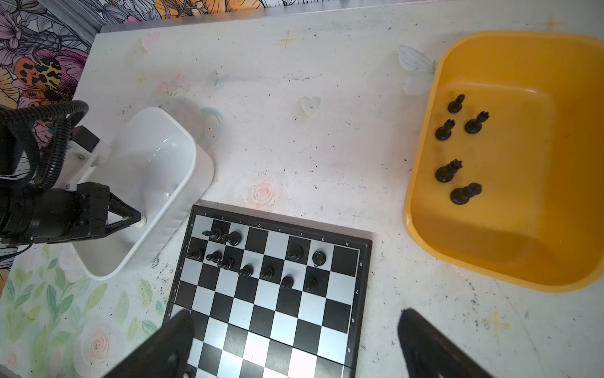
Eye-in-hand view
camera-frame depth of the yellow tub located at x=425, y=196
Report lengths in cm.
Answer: 27.7 cm.
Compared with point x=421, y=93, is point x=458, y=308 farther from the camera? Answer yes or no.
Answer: No.
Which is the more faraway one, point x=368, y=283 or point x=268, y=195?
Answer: Point x=268, y=195.
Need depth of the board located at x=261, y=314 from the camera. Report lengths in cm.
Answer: 28.7 cm.
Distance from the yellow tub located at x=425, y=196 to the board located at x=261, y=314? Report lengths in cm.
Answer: 26.3 cm.
